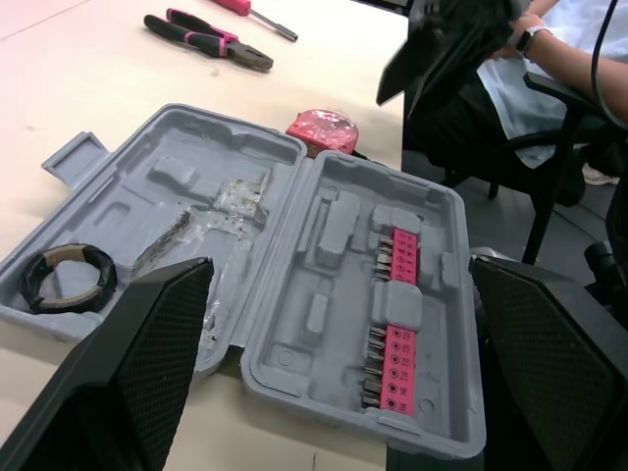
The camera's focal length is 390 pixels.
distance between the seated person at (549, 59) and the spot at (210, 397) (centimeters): 94.7
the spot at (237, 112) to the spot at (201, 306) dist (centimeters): 29.8
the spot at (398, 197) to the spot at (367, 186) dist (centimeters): 2.7
